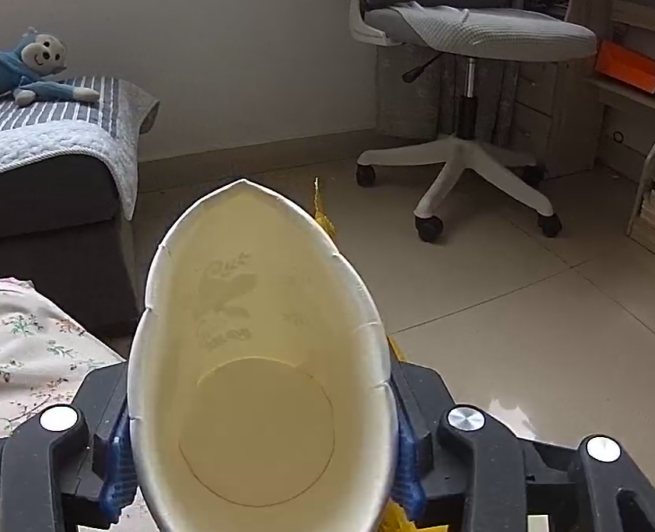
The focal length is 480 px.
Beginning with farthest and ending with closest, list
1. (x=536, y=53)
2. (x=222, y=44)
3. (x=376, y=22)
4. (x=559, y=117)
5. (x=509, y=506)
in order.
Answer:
(x=559, y=117), (x=222, y=44), (x=376, y=22), (x=536, y=53), (x=509, y=506)

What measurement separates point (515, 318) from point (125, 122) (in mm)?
806

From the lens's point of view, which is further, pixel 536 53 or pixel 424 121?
pixel 424 121

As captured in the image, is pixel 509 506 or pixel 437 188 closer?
pixel 509 506

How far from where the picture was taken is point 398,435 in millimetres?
87

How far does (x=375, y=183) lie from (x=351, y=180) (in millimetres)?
71

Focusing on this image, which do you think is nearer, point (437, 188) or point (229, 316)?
point (229, 316)

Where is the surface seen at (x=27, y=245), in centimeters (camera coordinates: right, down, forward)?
(-44.6, -2.1, 61.9)

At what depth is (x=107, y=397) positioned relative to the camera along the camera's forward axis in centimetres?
8.8

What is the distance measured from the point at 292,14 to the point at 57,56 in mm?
659

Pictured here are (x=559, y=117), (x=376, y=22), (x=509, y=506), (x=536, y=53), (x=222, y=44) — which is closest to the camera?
(x=509, y=506)

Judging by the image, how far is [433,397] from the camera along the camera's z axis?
0.310 ft

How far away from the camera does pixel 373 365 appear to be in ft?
0.31

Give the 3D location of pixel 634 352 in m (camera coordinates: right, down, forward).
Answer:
(0.583, 0.178, 0.765)

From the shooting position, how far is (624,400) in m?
0.68

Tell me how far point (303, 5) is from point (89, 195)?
0.89 m

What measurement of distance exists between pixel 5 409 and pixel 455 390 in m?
0.62

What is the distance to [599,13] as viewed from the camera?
3.722ft

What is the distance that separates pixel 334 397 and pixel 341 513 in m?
0.03

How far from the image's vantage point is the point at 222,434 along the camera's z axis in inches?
3.81

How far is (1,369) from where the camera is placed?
36.3cm

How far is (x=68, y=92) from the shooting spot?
2.321ft

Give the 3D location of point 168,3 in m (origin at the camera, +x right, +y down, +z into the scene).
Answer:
(-0.393, -0.663, 1.039)
